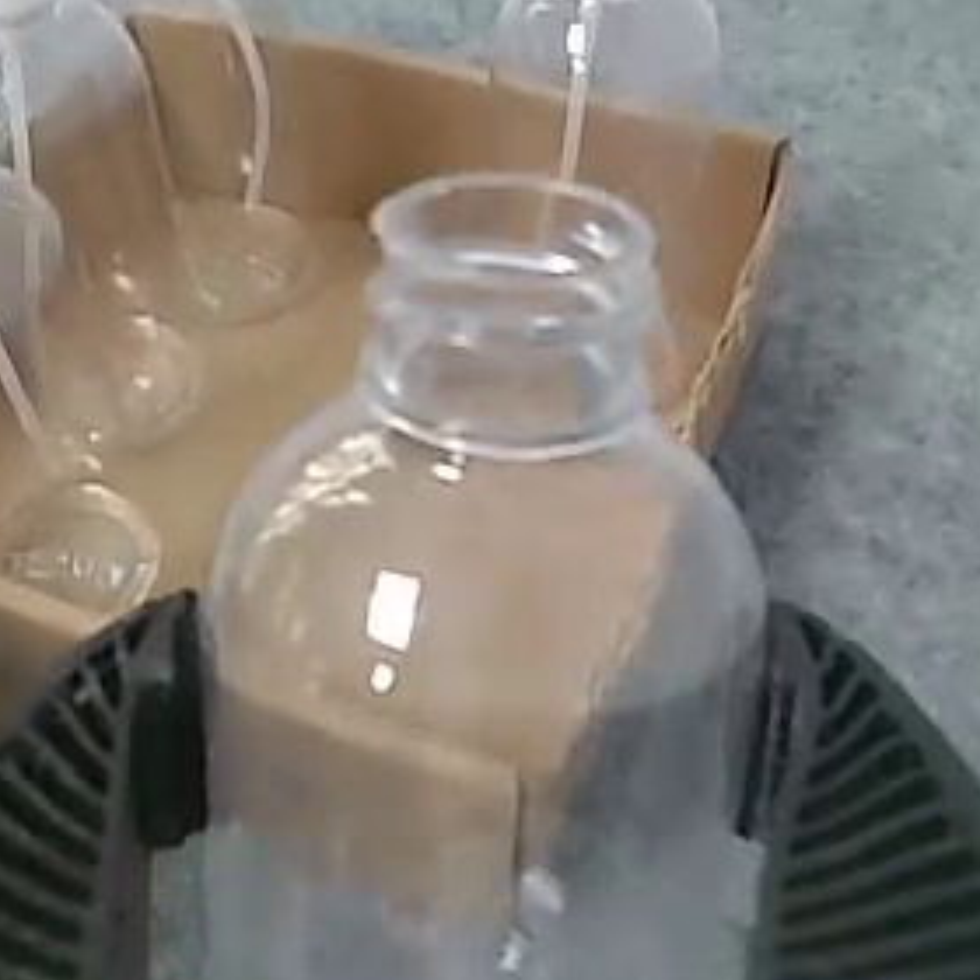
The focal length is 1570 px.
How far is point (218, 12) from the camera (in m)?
0.323
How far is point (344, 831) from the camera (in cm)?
11.5
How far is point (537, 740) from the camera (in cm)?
11.1
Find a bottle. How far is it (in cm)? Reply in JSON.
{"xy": [512, 684], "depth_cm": 11.1}
